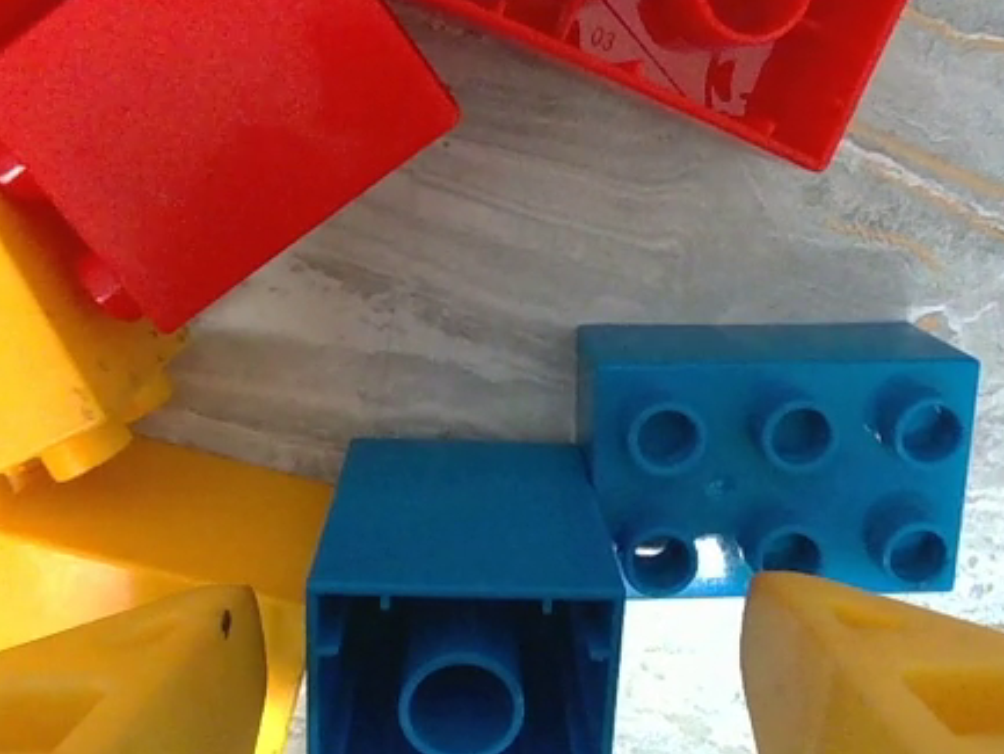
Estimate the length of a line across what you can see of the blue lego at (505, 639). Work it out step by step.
Actual size ≈ 3.1 cm
Endpoints: (309, 639), (617, 639)
Apparent size = 617 - 309 = 308 px
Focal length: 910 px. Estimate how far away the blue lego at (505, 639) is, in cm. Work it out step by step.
Distance from the camera = focal length · actual size / apparent size = 910 · 3.1 / 308 = 9.2 cm
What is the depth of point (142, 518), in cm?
10.7
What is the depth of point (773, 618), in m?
0.084
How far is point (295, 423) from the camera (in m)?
0.129
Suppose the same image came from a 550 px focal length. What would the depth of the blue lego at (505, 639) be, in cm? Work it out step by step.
Distance from the camera = focal length · actual size / apparent size = 550 · 3.1 / 308 = 5.5 cm
